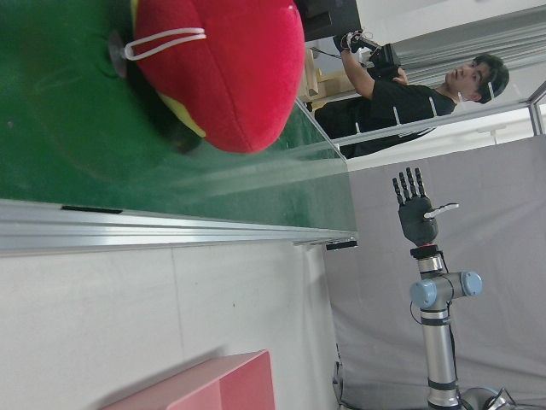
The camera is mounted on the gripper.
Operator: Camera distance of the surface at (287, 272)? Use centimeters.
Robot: 122.2 centimeters
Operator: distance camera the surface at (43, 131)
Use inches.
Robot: 7.4 inches
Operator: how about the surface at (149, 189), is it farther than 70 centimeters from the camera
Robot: Nope
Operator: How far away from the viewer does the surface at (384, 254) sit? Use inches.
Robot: 67.1 inches
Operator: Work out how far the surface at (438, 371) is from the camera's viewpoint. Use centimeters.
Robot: 113.8 centimeters
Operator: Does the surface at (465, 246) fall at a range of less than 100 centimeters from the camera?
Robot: Nope
